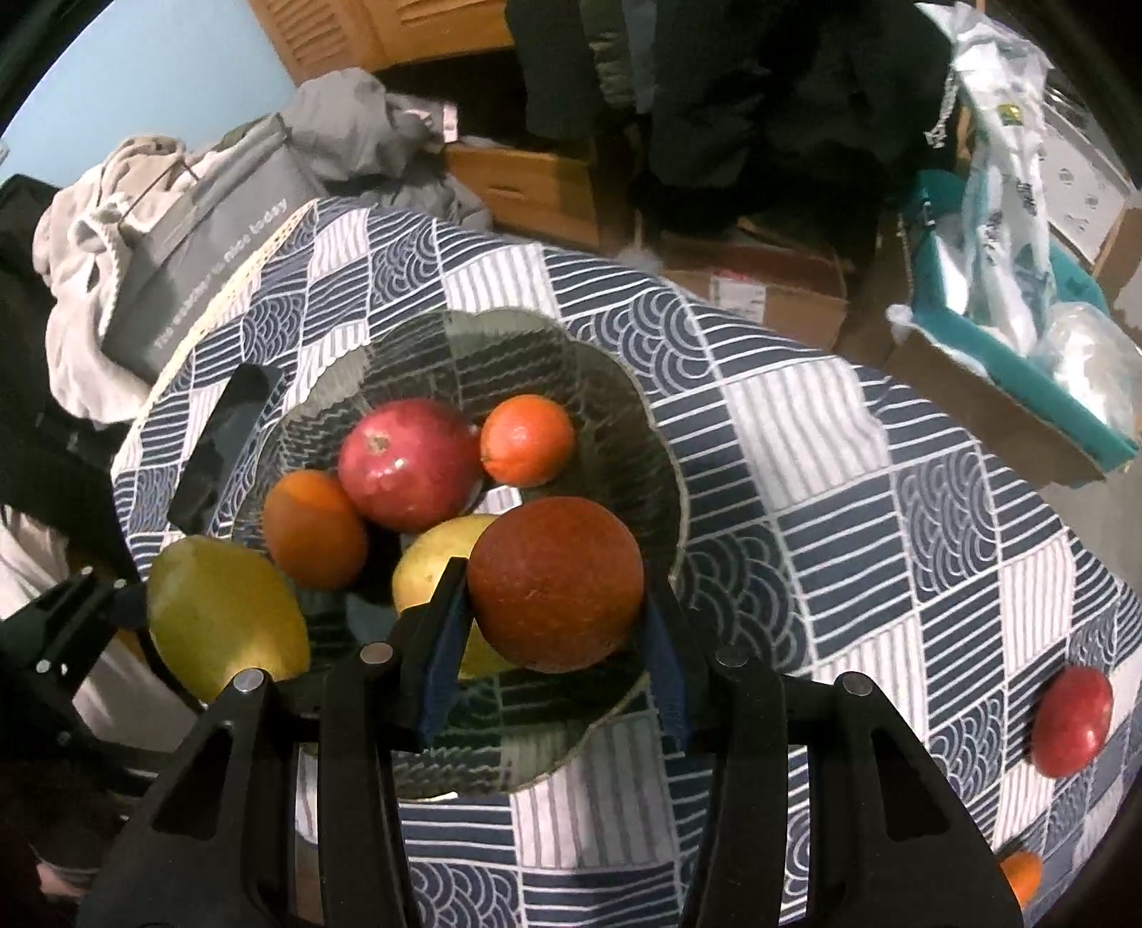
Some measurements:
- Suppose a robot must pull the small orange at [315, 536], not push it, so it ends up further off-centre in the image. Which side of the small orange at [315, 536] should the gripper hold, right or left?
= left
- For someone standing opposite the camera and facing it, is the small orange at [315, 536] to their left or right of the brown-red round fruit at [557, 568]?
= right
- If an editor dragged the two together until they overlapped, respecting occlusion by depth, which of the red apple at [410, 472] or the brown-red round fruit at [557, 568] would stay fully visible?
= the brown-red round fruit
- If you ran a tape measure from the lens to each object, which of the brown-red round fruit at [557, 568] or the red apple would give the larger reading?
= the red apple
